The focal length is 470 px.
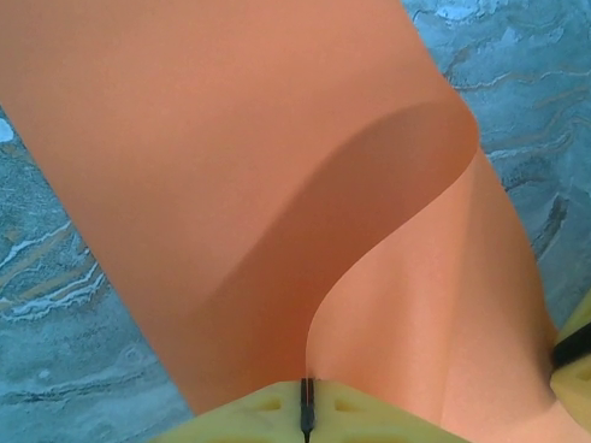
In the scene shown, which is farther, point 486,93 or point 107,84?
point 486,93

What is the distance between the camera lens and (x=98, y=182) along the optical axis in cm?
9.9

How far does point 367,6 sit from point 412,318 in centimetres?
7.9

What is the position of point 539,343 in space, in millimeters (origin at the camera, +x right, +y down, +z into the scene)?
(68, 34, 129)

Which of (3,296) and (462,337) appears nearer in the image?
(3,296)

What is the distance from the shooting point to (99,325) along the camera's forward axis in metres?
0.098

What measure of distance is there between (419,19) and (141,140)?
78 millimetres

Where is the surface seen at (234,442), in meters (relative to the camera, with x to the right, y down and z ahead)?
(-0.009, 0.032, 0.068)

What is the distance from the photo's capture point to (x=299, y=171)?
111 mm

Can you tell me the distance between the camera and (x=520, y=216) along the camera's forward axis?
0.430 feet

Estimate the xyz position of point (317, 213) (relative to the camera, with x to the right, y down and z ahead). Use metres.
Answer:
(0.005, -0.002, 0.112)

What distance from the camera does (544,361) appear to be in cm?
12.9

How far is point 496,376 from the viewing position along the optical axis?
125 mm

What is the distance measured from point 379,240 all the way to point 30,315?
0.257 ft

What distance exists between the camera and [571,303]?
0.444 ft

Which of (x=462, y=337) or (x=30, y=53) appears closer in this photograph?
(x=30, y=53)

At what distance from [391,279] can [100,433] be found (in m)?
0.073

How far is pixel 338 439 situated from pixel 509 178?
0.094 metres

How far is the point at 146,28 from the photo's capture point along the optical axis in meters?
0.103

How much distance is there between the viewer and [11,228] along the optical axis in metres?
0.094
